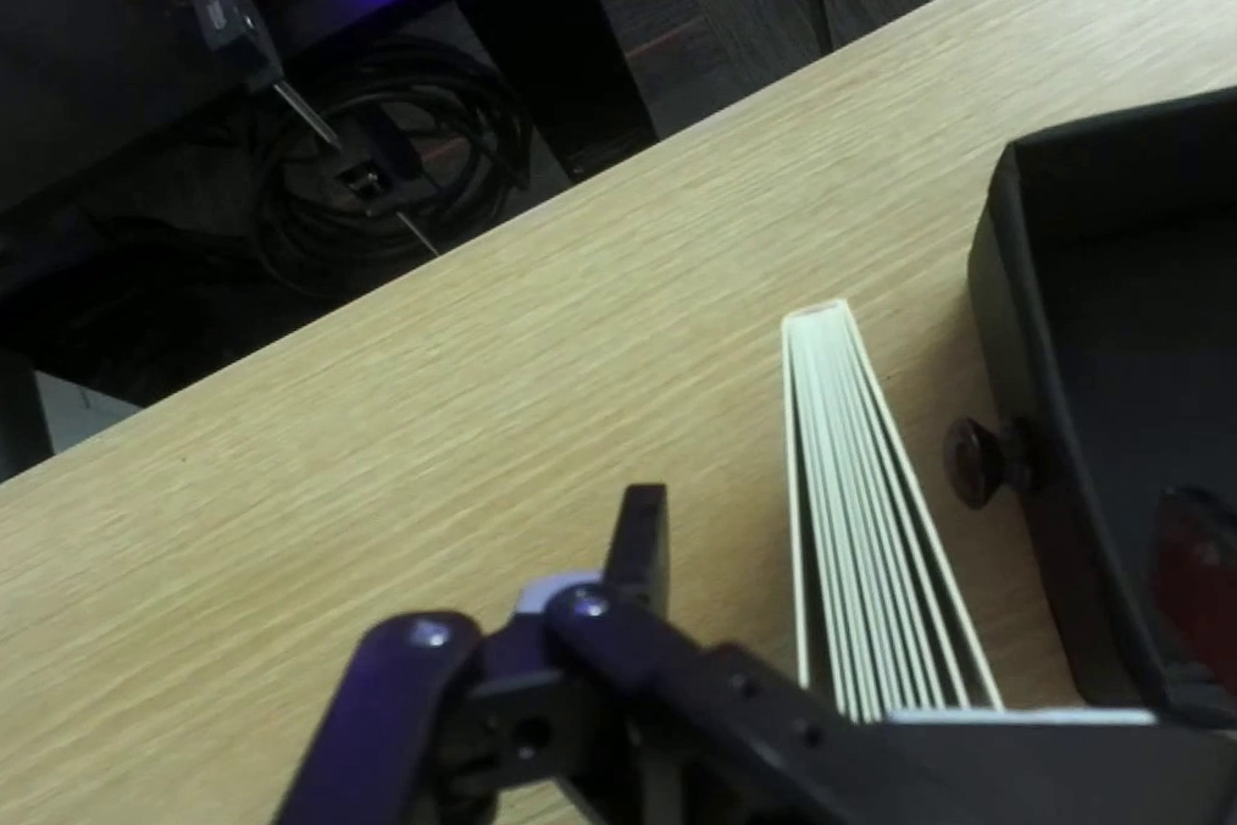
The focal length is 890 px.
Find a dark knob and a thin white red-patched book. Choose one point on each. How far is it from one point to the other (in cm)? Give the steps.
Dark knob: pixel (986, 458), depth ≈ 21.0 cm
Thin white red-patched book: pixel (893, 659), depth ≈ 14.8 cm
Offset in the image plane ≈ 4.4 cm
Depth offset = 21.0 - 14.8 = 6.2 cm
Distance = sqrt(offset in the image plane^2 + depth offset^2) = sqrt(4.4^2 + 6.2^2) = 7.6 cm
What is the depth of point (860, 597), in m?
0.152
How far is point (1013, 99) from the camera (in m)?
0.282
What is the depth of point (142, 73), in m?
0.402
